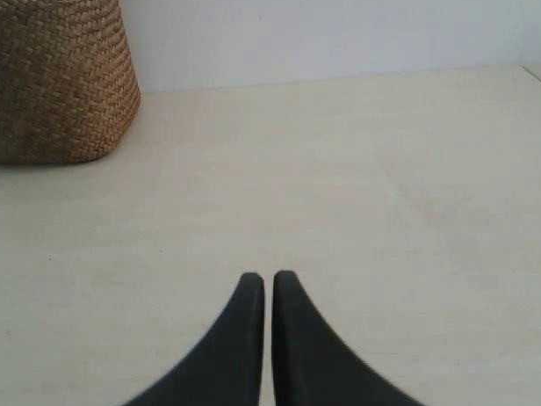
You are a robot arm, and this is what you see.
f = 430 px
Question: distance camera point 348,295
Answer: Maybe 33.2 centimetres.

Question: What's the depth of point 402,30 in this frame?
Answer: About 61.3 centimetres from the camera.

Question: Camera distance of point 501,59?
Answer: That's 64.6 centimetres.

